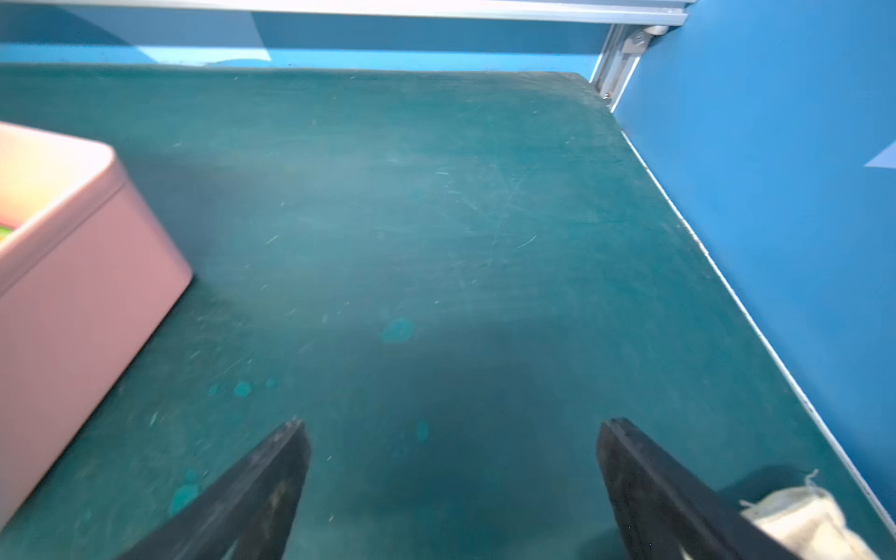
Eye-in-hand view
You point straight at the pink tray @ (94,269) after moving 16.9 cm left and 2.4 cm up.
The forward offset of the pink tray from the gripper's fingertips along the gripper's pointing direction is 6.7 cm.
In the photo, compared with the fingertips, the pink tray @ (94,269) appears higher.
